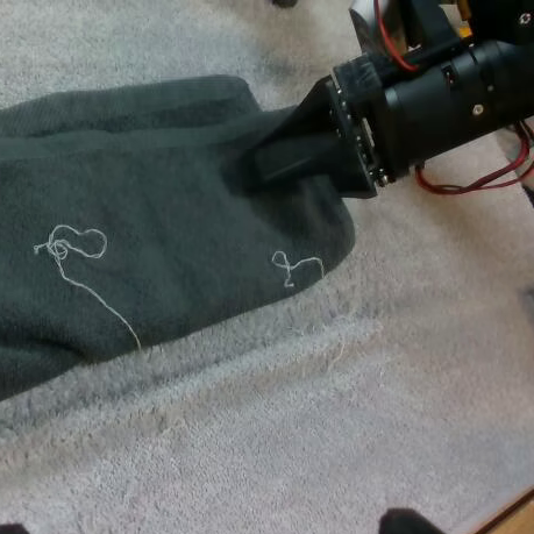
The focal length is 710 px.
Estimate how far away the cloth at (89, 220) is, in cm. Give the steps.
Physical span ~ 13.2 cm
Opposite edges: (45, 97), (134, 347)
Span in pixels = sqrt((134 - 45)**2 + (347 - 97)**2) = 265 px
Depth = focal length * physical span / span in pixels = 710 * 13.2 / 265 = 35.4 cm
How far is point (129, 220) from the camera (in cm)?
35.2
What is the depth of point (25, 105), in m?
0.35
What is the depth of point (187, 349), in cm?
35.1
